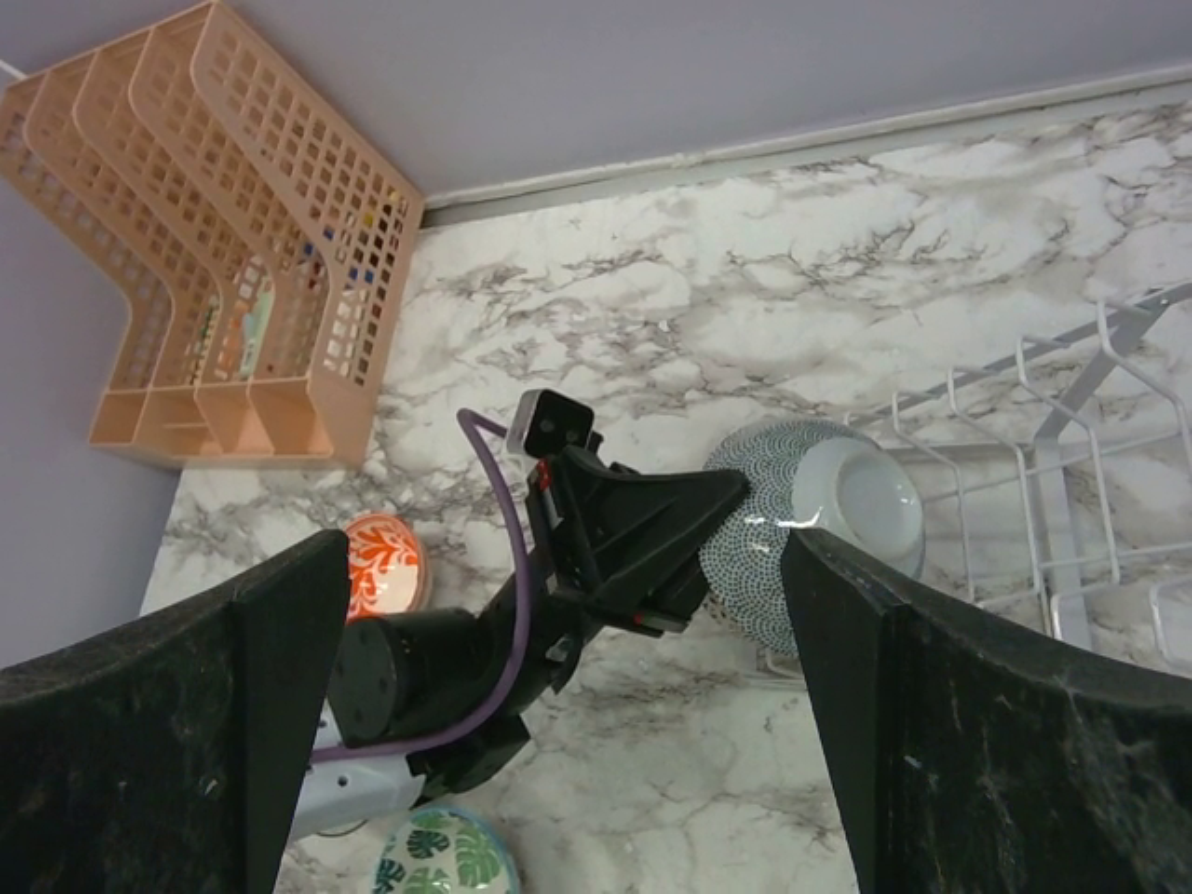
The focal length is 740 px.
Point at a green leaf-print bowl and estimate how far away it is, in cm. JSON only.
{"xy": [444, 852], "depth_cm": 54.8}
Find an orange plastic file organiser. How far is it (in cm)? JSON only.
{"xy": [250, 228], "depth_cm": 70.4}
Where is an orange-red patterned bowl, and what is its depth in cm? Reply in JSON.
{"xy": [386, 559], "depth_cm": 65.7}
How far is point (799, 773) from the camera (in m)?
0.478
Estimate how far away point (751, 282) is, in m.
0.611
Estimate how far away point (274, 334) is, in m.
0.740
